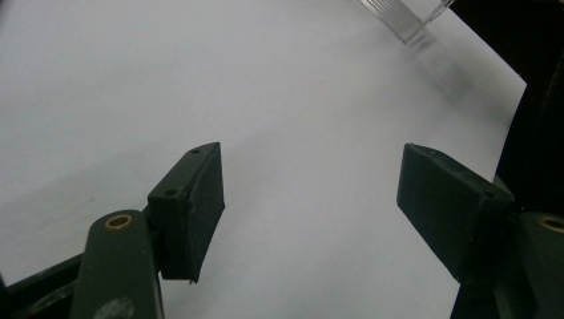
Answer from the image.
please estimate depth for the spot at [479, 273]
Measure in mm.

Measured from the camera, the spot at [479, 273] is 69 mm away.

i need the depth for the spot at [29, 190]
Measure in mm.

Measured from the camera, the spot at [29, 190] is 123 mm away.

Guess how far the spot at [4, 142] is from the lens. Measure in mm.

The estimated depth of the spot at [4, 142] from the camera is 126 mm.

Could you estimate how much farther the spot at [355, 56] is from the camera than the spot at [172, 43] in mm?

Compared with the spot at [172, 43], the spot at [355, 56] is farther from the lens by 92 mm.

